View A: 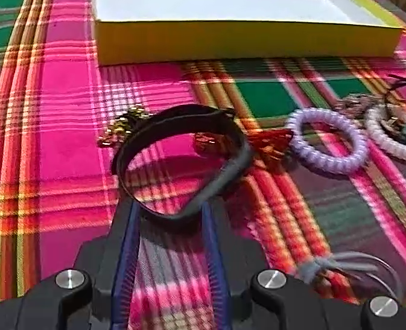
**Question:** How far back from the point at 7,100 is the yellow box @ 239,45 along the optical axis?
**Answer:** 2.3 in.

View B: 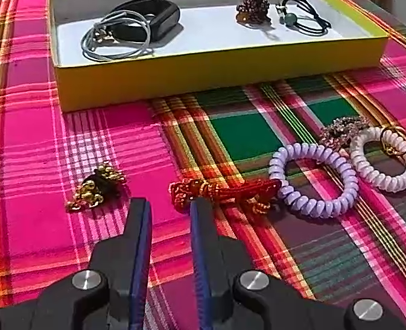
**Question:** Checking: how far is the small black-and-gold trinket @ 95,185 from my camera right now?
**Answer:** 7.1 in.

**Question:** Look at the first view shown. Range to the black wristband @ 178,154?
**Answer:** 7.8 in.

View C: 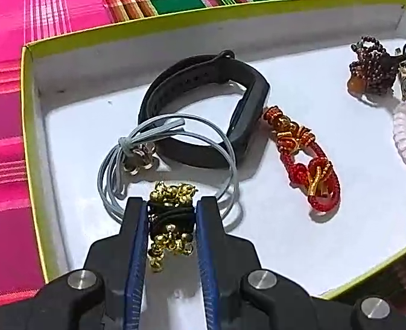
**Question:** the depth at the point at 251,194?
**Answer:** 6.3 in.

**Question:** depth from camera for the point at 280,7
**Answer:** 8.1 in.

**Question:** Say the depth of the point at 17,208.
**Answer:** 5.7 in.

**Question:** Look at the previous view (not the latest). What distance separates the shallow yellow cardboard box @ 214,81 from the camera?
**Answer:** 10.0 in.

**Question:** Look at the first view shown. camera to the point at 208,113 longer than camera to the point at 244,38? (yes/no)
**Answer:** No.

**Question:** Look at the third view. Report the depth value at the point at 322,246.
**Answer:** 5.8 in.

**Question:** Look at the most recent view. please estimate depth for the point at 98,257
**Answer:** 3.3 in.

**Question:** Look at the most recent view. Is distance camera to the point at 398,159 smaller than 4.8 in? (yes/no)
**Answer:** No.

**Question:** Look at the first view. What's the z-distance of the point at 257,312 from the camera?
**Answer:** 3.1 in.

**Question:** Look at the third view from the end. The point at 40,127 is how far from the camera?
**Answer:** 7.7 in.

